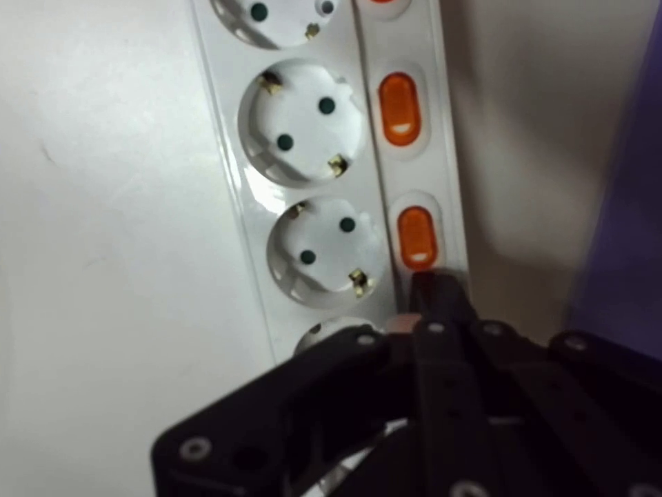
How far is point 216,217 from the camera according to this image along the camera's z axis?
206mm

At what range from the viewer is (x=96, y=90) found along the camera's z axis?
19.4 cm

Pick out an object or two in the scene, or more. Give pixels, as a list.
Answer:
- long white plastic extension cord (358, 190)

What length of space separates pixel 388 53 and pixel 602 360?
104 mm

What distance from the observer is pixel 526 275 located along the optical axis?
0.21 metres

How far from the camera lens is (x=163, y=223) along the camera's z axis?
0.680 ft

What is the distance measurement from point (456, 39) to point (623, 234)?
10.3cm

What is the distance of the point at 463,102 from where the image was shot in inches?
7.50

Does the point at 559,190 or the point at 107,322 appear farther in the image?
the point at 107,322

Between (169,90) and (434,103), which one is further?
(169,90)

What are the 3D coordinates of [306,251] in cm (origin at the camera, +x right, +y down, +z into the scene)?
(-0.9, 0.1, 18.7)

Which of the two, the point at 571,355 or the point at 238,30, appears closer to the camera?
the point at 571,355

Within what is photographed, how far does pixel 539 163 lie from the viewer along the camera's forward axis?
0.642ft

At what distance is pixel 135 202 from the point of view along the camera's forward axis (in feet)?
0.67

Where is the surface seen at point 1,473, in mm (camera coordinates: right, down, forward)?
(-156, 107, 244)

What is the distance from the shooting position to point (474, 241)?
0.20m

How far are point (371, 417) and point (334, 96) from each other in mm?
103

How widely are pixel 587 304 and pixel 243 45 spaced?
169 mm
